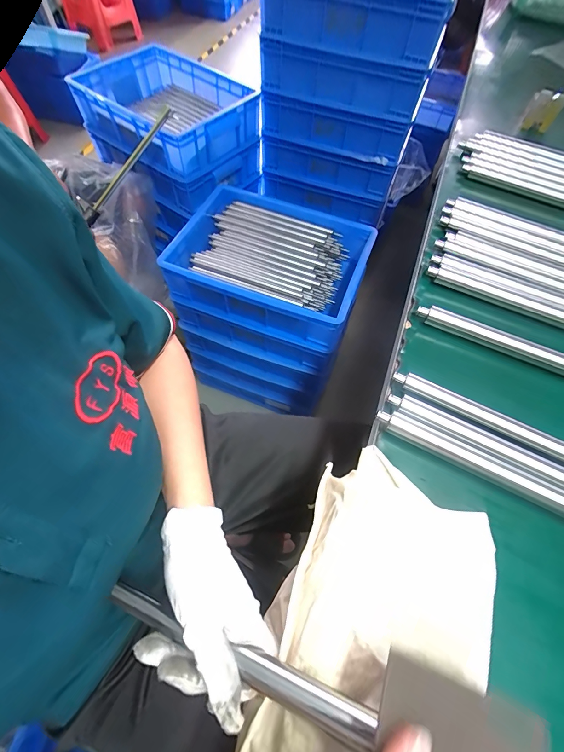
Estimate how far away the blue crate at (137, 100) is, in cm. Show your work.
Opposite edges: (72, 96), (260, 96)
Physical span ≈ 47.8 cm
Apparent span = 260 − 72 = 188 px
Focal length ≈ 340 px
Depth = focal length × physical span / apparent span = 340 × 47.8 / 188 = 86.4 cm
